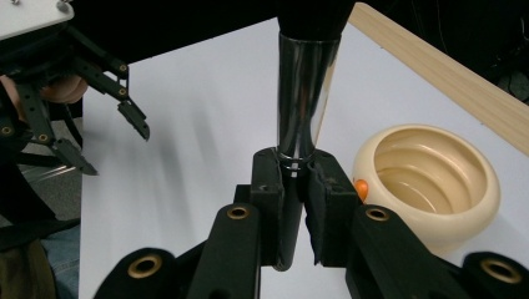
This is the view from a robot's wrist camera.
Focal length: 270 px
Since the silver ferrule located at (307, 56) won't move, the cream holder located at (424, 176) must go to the left in the image to meet it.
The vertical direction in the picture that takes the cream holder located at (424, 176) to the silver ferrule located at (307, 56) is up.
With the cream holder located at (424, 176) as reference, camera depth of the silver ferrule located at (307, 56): closer.
